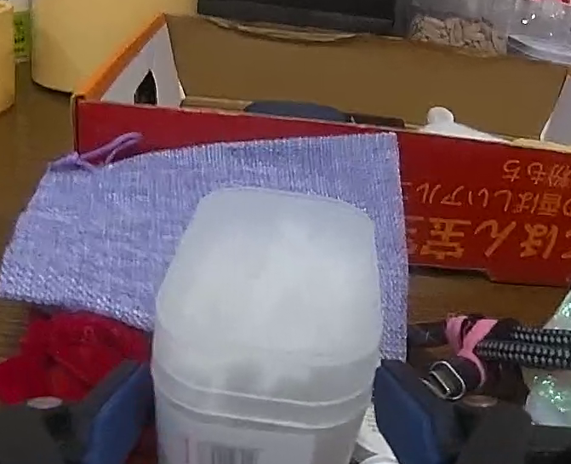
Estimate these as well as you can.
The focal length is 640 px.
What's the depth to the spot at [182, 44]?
Approximately 44.9 cm
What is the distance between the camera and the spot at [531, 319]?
Approximately 26.6 cm
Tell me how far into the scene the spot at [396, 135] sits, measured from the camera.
Approximately 25.0 cm
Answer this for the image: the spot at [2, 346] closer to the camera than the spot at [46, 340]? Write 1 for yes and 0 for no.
0
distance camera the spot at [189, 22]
Approximately 44.1 cm
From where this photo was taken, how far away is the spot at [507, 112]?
Approximately 47.9 cm
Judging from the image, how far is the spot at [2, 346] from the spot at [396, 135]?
Approximately 17.2 cm
